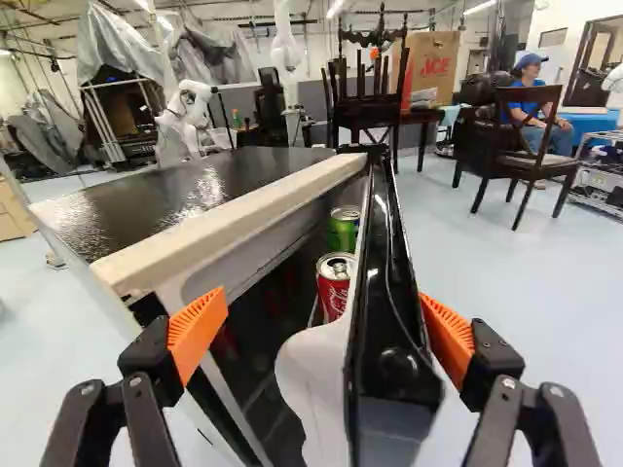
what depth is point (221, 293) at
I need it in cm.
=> Approx. 17.0 cm
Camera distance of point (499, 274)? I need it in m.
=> Approx. 1.256 m
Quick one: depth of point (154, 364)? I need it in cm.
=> Approx. 10.2 cm
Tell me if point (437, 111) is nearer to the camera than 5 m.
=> Yes
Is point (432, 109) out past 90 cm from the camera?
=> Yes
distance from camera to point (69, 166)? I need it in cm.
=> Approx. 472.2 cm
